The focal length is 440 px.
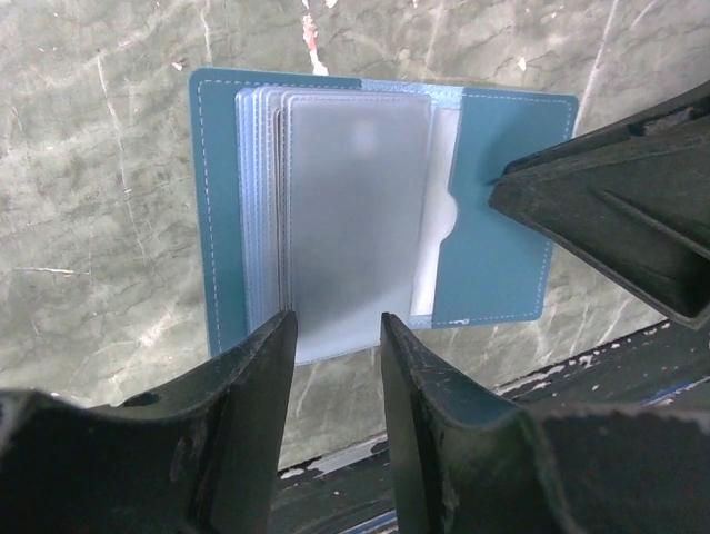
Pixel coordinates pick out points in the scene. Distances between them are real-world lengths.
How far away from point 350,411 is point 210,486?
0.142 m

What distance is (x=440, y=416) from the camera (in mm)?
69

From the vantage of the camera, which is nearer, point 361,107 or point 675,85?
point 361,107

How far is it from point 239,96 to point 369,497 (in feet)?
0.706

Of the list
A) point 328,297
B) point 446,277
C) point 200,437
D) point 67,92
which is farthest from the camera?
point 446,277

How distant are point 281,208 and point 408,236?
5.0 centimetres

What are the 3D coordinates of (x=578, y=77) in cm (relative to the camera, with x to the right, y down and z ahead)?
(9.5, -8.1, 18.4)

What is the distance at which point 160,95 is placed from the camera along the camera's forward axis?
0.138 metres

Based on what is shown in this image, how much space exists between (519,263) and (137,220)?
0.165m

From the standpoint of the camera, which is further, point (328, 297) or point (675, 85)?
point (675, 85)

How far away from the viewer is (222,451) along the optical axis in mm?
84

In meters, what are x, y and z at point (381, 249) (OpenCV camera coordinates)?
(0.010, -0.007, 0.165)

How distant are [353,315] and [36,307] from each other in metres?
0.113

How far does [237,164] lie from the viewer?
0.500 ft

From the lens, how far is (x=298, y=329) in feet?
0.542

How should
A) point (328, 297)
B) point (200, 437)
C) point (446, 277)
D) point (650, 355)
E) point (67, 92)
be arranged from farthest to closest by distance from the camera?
point (650, 355), point (446, 277), point (328, 297), point (67, 92), point (200, 437)

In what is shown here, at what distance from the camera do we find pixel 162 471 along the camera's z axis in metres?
0.061

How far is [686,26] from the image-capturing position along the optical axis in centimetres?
19.2

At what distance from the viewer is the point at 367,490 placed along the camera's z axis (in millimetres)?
239

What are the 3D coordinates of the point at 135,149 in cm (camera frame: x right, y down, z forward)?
(-7.2, -3.8, 14.1)

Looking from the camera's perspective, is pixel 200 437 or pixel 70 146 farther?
pixel 70 146

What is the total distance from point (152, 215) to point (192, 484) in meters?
0.106

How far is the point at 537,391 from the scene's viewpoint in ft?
0.834
